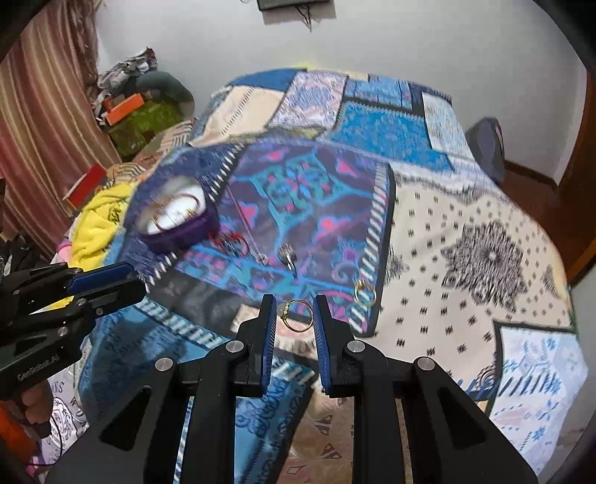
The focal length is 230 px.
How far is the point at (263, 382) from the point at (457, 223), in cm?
Around 23.0 cm
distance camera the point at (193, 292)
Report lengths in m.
Around 0.202 m
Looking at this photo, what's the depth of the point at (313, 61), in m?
Around 1.029 m
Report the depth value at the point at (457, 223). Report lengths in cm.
Around 19.1 cm
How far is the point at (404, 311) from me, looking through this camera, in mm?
Around 164 mm
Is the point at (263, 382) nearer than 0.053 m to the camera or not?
No
